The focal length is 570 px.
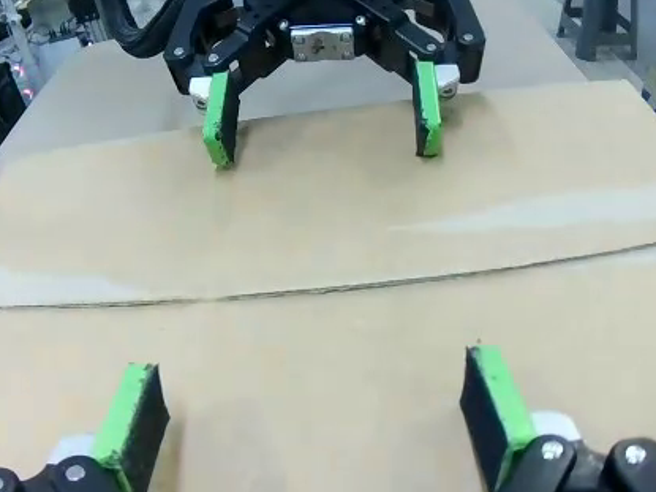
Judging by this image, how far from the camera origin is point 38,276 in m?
0.207

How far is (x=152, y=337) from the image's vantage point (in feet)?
0.594

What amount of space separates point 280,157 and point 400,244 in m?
0.078

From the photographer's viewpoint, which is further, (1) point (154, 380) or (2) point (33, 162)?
(2) point (33, 162)

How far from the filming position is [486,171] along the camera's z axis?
0.228m

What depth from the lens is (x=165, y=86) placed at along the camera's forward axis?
566 mm

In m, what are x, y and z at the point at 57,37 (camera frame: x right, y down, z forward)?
(-1.107, -0.851, 2.050)

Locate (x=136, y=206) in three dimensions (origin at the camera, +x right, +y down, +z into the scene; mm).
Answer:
(-82, -17, 236)

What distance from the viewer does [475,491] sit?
0.413ft

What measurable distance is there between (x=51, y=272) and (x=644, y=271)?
0.222 m

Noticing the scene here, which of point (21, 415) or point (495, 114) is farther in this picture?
point (495, 114)

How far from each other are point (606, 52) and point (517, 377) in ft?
8.169

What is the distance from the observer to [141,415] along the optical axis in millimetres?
118

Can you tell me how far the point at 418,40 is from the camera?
239mm

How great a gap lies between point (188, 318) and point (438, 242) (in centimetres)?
9.1

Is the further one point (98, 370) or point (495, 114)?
point (495, 114)

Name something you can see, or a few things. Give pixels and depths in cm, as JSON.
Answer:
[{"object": "box", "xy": [318, 242], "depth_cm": 20.9}]

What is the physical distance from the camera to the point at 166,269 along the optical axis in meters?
0.204
